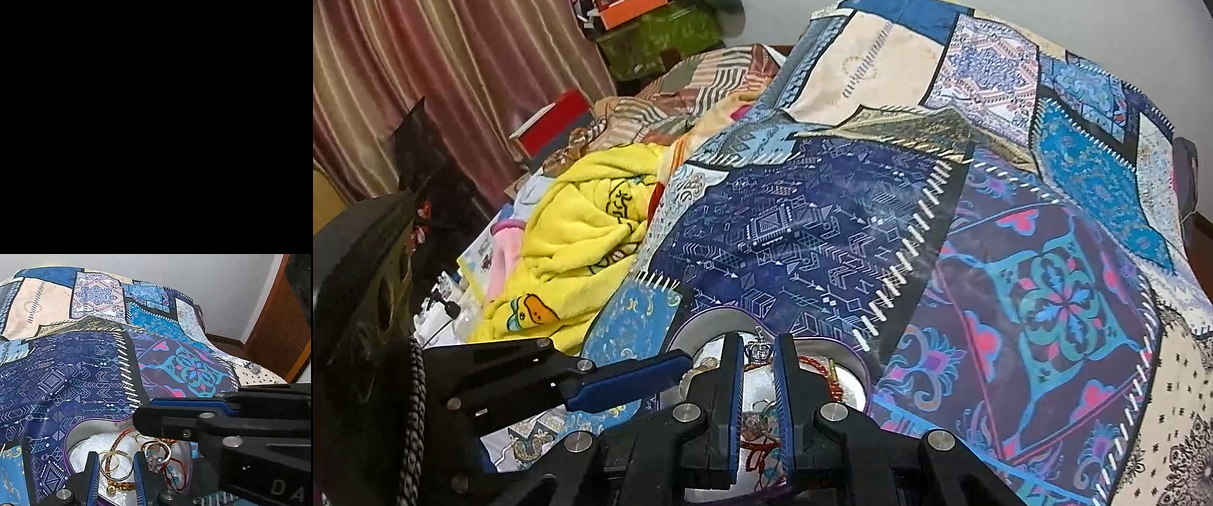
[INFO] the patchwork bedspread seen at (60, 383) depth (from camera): 19 centimetres.
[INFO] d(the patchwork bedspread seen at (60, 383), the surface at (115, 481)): 12 centimetres.
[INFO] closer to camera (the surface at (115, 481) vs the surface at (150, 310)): The surface at (115, 481).
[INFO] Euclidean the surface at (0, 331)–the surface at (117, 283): 47 centimetres.
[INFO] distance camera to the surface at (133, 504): 11 centimetres.
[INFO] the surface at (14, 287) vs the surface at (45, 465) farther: The surface at (14, 287).
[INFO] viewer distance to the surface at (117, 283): 66 centimetres.
